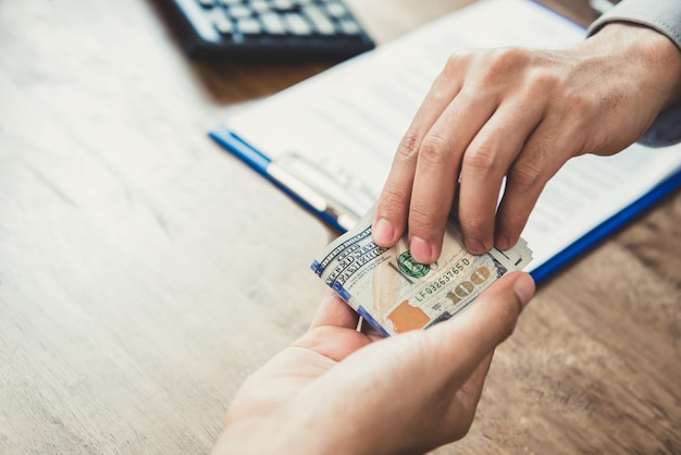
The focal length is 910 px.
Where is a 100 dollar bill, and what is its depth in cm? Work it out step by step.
Location: (411, 280)
Endpoints: (322, 278), (531, 258)
Size in the image = √((531 − 322)² + (278 − 258)²) = 210 px
Physical size ≈ 9.0 cm
Depth = focal length × physical size ÷ size in the image = 910 × 9.0 ÷ 210 = 39.0 cm
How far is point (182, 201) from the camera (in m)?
0.45
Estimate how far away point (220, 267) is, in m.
0.43
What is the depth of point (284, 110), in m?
0.50
